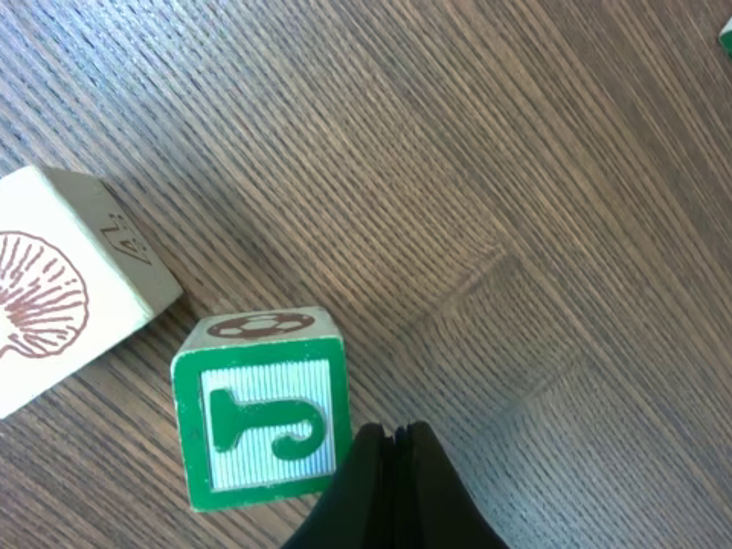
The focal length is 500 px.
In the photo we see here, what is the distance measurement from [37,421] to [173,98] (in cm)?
7.6

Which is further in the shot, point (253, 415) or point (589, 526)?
point (589, 526)

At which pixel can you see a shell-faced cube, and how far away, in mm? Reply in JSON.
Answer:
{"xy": [25, 304], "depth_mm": 81}

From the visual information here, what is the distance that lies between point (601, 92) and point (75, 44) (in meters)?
0.123

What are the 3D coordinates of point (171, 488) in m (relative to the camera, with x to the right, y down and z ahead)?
(-0.045, 0.050, 0.118)

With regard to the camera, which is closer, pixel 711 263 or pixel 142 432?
pixel 142 432

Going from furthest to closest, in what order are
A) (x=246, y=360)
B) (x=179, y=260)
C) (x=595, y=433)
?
(x=595, y=433), (x=179, y=260), (x=246, y=360)

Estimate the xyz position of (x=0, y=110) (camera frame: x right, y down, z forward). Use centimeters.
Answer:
(-7.3, -3.3, 10.4)

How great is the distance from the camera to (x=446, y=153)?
12.0 cm

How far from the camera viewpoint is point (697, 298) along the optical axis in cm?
13.7

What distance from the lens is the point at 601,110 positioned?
126 mm

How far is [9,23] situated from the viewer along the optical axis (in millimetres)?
102

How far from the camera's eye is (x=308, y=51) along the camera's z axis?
0.368 feet

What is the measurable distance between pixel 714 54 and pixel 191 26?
13.5cm

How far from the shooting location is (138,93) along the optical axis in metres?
0.108

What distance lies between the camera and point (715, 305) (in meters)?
0.139

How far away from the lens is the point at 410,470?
0.074m

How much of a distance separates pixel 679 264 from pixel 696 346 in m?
0.026
